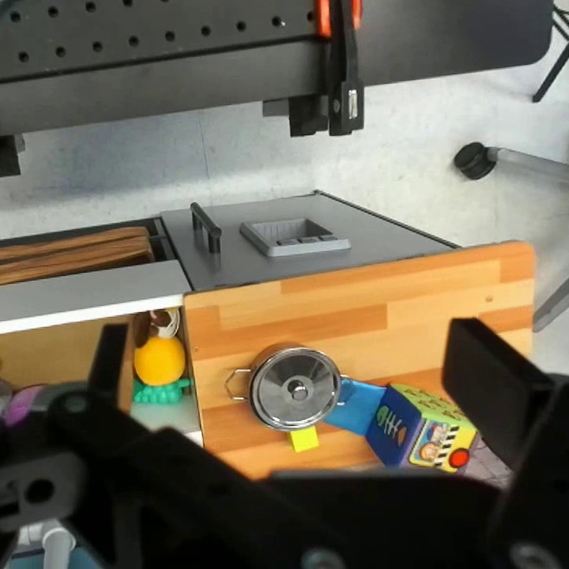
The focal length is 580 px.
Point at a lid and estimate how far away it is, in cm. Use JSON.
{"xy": [296, 380], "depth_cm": 64.1}
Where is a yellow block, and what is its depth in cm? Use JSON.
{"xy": [303, 437], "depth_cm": 67.4}
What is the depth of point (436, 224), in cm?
125.7
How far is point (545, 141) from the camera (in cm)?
121.8
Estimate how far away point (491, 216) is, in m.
1.26
